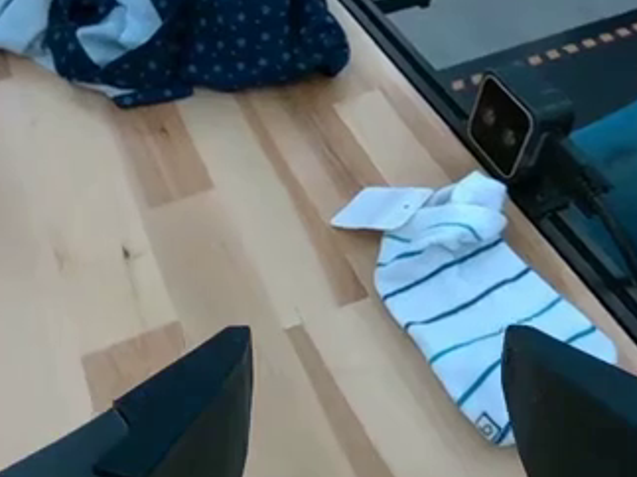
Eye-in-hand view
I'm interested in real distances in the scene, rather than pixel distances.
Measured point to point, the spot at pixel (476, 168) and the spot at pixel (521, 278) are 8.0cm apart.
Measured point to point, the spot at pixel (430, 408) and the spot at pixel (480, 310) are 5.0cm apart.
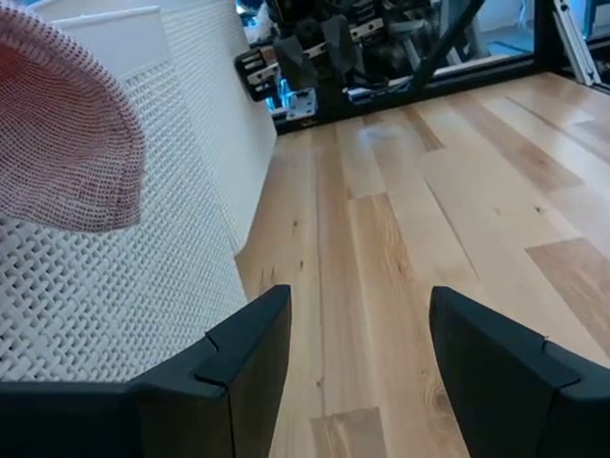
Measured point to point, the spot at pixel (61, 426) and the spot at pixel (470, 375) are 7.1cm apart.
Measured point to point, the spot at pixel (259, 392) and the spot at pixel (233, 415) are 1.3cm apart.
